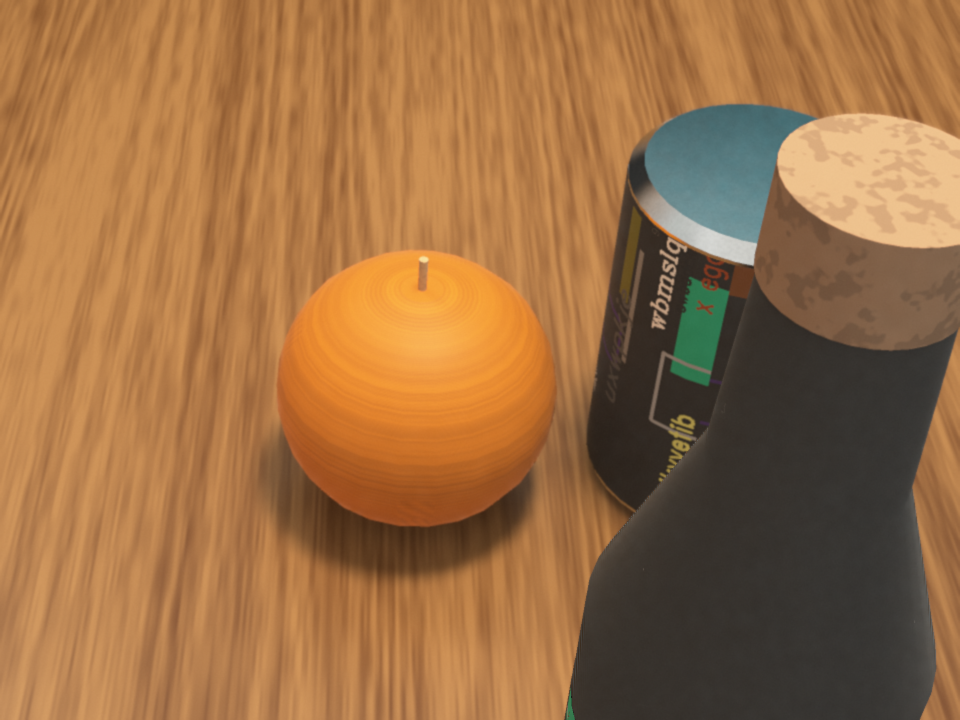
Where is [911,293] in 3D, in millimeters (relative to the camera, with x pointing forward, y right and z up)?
(197, 55, 8)

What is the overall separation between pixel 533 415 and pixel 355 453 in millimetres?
51

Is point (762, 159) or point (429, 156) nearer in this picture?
point (762, 159)

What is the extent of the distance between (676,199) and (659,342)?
0.041m

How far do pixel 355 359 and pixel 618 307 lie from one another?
76 mm

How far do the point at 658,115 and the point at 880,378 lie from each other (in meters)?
0.440

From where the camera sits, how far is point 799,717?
23.9 centimetres

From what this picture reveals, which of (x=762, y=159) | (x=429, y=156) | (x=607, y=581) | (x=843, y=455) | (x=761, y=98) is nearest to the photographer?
(x=843, y=455)

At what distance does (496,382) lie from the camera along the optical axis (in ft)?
1.368

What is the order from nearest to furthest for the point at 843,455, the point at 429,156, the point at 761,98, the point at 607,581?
the point at 843,455 < the point at 607,581 < the point at 429,156 < the point at 761,98

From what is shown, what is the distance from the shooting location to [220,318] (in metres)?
0.523

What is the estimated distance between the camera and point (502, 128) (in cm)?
62.0

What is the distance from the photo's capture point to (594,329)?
532 millimetres

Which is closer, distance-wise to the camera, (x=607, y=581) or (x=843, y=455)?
(x=843, y=455)

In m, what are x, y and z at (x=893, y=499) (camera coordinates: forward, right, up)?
(0.226, 0.060, -0.020)

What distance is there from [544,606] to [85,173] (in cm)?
25.8

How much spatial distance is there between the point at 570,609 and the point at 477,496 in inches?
1.73

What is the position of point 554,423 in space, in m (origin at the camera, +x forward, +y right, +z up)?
(0.496, 0.024, -0.020)

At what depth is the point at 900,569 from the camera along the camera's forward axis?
23.6 centimetres

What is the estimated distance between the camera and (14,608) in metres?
0.428

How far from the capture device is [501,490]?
43.5 cm

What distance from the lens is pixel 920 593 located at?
0.804ft
